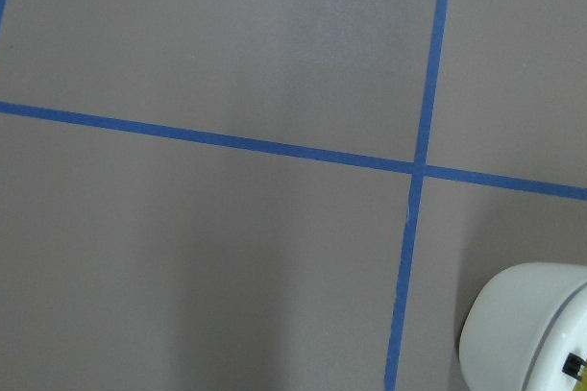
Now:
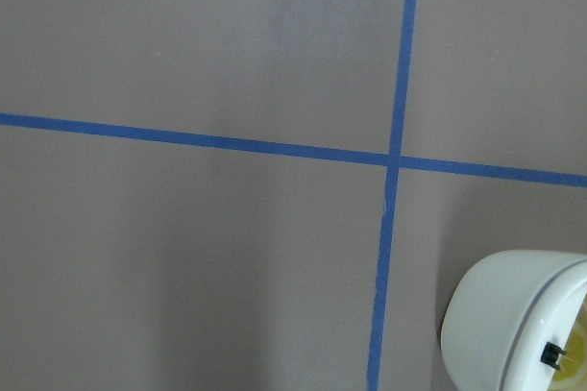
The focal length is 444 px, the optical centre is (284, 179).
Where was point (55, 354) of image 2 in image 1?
[81, 343]
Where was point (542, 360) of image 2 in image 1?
[564, 371]
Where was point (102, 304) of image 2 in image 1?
[128, 296]
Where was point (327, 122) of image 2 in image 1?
[353, 129]
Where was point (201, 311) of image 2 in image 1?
[223, 308]
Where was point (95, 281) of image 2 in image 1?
[122, 275]
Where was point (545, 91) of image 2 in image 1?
[572, 106]
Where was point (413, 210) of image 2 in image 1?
[436, 219]
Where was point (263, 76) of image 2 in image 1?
[293, 81]
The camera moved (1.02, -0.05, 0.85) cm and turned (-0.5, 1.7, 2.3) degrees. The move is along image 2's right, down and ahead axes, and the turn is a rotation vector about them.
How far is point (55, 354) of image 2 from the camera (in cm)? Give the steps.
In image 1: (81, 343)
Lens distortion: small
Without the rotation = (81, 343) rotated by (0.5, -1.7, -2.3) degrees = (72, 349)
Disparity in x = 72 - 55 = 17 px
Pixels from centre = 72 - 284 = -212 px
Depth = (focal length * move right - pixels from centre * move ahead) / disparity = (444 * 1.02 - (-212) * 0.85) / 17 = (452.88 - (-180.2)) / 17 = 633.08 / 17 = 37.2 cm
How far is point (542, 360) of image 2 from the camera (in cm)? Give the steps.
In image 1: (564, 371)
Lens distortion: small
Without the rotation = (564, 371) rotated by (0.5, -1.7, -2.3) degrees = (552, 352)
Disparity in x = 552 - 542 = 10 px
Pixels from centre = 552 - 284 = 268 px
Depth = (focal length * move right - pixels from centre * move ahead) / disparity = (444 * 1.02 - 268 * 0.85) / 10 = (452.88 - 227.8) / 10 = 225.08 / 10 = 22.5 cm
